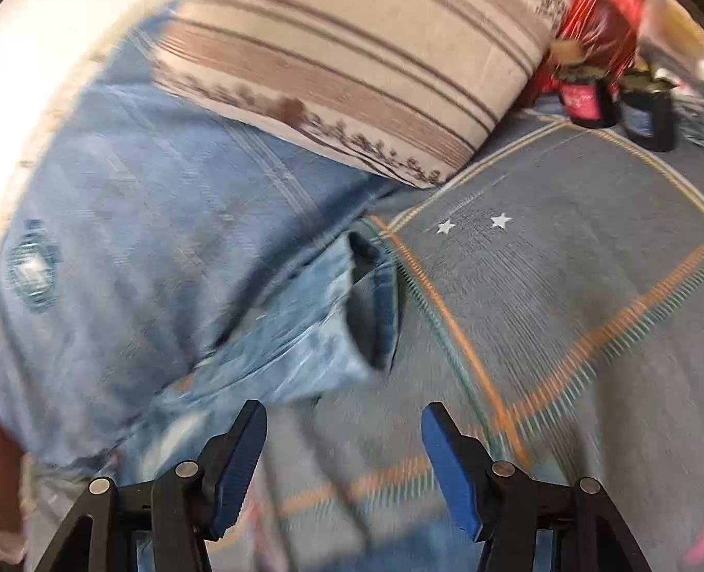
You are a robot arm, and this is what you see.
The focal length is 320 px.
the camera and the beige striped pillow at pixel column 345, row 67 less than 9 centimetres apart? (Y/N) N
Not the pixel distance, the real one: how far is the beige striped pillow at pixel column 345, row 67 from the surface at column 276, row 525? about 31.6 centimetres
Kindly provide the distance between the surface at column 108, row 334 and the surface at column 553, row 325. about 52.1 centimetres
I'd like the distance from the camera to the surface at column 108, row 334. about 37.1 centimetres
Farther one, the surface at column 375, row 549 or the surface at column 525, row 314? the surface at column 525, row 314
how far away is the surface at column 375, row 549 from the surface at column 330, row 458 about 6.3 centimetres
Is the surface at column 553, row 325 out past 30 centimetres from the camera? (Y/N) N
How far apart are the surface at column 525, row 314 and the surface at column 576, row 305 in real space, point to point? about 3.1 centimetres
